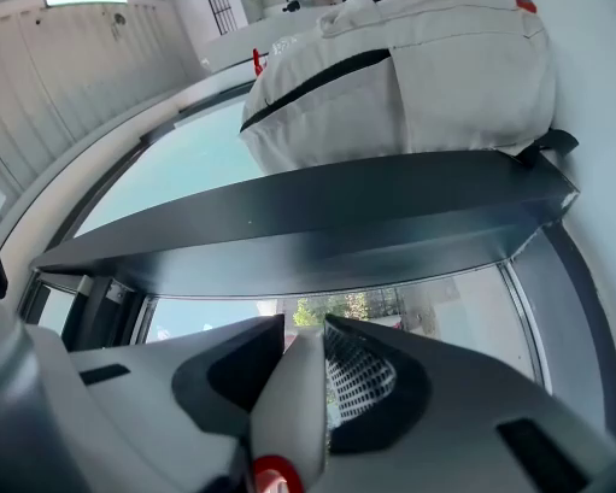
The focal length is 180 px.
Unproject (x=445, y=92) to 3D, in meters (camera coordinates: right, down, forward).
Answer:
(0.122, -0.131, 0.103)

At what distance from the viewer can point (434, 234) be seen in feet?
0.396

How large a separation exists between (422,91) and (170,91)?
3.222m

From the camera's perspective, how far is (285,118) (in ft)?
0.511

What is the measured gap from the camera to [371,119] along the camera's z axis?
5.60 inches

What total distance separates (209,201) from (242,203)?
4.2 centimetres

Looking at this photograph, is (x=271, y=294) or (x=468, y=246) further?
(x=271, y=294)

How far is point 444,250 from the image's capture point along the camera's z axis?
0.459ft

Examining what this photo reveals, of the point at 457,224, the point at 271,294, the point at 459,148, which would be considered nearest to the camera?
the point at 457,224

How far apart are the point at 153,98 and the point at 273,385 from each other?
3021 millimetres

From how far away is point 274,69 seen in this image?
0.132 m

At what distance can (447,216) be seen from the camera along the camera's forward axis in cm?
10.8

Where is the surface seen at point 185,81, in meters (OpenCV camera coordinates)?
(-1.806, -2.359, 1.703)

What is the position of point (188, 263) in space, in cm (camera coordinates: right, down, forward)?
(-11.0, 1.7, 15.1)

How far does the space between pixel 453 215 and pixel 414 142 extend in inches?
3.63

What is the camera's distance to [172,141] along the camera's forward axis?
3.093ft

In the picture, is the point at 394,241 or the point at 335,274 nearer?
the point at 394,241

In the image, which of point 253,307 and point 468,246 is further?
point 253,307

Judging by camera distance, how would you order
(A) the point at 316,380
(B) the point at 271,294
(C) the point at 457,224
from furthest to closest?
(B) the point at 271,294 > (C) the point at 457,224 > (A) the point at 316,380

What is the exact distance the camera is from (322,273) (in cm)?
16.6

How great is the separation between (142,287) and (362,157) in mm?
357

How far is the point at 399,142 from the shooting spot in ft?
0.513

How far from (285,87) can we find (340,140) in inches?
3.08
